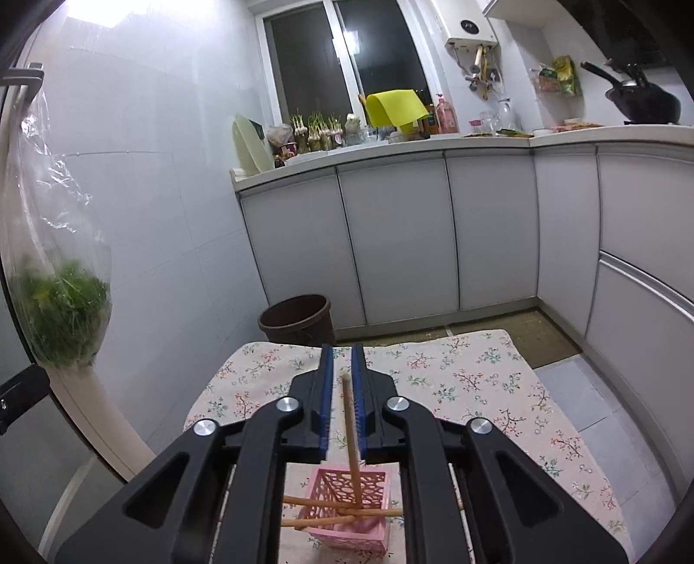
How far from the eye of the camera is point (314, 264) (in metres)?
1.035

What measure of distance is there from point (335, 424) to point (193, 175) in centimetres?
78.1

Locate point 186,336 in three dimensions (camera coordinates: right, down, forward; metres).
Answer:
(-0.401, 0.122, 0.597)

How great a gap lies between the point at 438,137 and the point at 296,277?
3.511ft

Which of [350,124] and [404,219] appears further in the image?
[350,124]

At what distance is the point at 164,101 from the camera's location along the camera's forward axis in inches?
19.77

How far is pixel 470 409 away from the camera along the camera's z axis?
34.5cm

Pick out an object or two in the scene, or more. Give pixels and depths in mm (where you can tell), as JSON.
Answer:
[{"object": "pink lattice basket", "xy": [347, 521]}, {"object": "wok", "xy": [641, 103]}, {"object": "flowered tablecloth", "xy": [477, 382], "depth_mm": 391}, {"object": "brown bin", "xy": [297, 319]}]

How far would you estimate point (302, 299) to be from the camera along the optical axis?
3.286 feet

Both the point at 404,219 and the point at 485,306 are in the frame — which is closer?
the point at 404,219

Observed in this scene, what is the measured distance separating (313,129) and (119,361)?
1.461 meters

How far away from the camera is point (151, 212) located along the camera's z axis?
1.667 feet

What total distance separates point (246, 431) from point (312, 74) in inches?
73.82

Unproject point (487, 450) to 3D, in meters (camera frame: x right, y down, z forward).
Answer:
(0.038, 0.042, 0.053)

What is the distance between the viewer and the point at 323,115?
138.0cm

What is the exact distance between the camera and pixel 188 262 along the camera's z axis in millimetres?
646

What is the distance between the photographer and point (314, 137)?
135.2 centimetres

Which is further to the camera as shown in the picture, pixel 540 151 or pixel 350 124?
pixel 350 124
